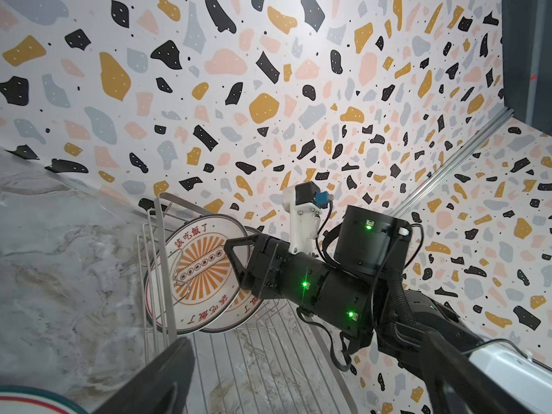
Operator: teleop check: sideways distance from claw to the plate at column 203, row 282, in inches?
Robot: 6.1 in left, more or less.
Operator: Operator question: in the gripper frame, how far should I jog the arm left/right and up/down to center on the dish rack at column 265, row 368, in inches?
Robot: It's 3.1 in left and 14.6 in down in the gripper's frame.
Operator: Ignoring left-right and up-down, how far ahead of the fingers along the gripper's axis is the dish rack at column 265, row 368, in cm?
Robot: 22.9 cm along the approach axis.
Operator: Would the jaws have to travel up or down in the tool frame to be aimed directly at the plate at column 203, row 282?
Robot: In the gripper's own frame, the vertical direction toward the plate at column 203, row 282 is down.
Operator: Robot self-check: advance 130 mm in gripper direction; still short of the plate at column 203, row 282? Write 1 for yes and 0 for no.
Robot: 1
